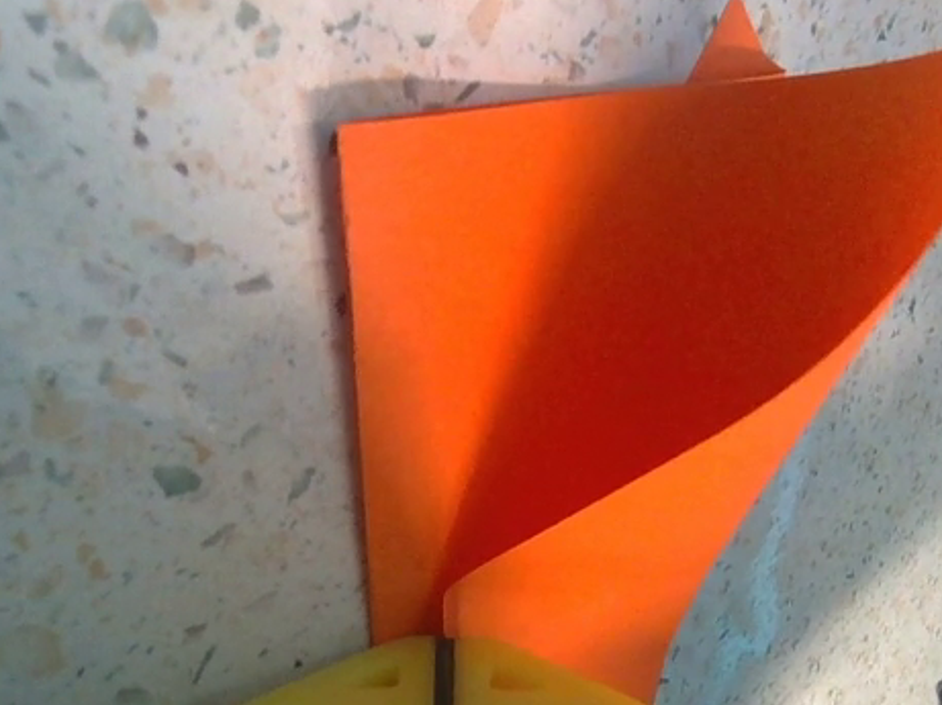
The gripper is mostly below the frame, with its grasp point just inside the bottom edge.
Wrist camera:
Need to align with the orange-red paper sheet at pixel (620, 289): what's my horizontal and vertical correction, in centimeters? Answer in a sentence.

Depth aside, aligning with the orange-red paper sheet needs a move of 2.0 centimetres right and 4.1 centimetres up.

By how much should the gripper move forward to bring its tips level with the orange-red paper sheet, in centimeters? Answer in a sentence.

Looking down the gripper's axis, the fingertips are behind the orange-red paper sheet by 1.9 centimetres.

